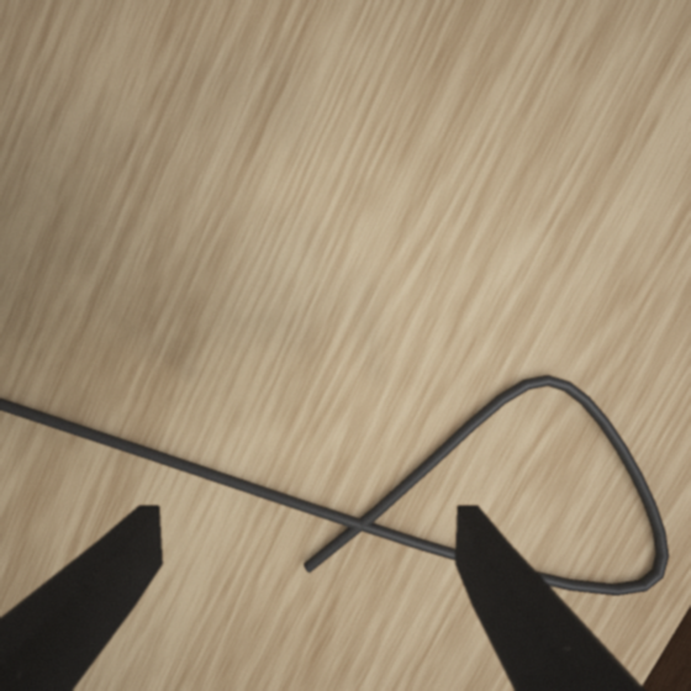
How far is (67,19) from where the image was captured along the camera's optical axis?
22.3cm

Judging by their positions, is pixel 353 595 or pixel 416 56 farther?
pixel 353 595

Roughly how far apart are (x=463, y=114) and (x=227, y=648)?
322 mm

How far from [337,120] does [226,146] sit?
0.058m

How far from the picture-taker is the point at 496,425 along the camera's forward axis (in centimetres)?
24.3

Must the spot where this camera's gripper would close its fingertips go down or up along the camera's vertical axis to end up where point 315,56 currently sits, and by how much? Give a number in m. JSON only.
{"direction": "up", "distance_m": 0.201}

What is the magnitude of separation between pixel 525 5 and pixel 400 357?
0.185 m

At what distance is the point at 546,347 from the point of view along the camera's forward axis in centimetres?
23.8

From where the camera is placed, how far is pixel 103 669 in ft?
0.858

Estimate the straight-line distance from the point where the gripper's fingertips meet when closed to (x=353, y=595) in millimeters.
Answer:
154

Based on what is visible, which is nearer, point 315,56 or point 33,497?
point 315,56

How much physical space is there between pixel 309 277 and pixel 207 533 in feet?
0.508

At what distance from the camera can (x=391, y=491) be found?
24.4 centimetres

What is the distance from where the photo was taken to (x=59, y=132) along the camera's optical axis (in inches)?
9.02

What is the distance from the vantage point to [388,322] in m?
0.238

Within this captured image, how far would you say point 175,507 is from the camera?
25.0 cm

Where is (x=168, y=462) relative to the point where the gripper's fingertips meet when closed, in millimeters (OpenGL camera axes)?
(-85, -8, -112)

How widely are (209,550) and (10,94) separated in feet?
0.864

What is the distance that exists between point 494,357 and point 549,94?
136 millimetres

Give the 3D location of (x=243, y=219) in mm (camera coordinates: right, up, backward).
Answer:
(-53, 66, -233)

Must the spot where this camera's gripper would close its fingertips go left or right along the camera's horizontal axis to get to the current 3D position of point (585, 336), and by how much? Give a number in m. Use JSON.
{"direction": "right", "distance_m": 0.139}

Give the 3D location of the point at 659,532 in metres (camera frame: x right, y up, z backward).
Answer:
(0.171, -0.102, -0.242)

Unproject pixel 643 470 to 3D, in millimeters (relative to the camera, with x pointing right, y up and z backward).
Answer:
(164, -69, -245)

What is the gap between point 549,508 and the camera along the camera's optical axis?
248 millimetres
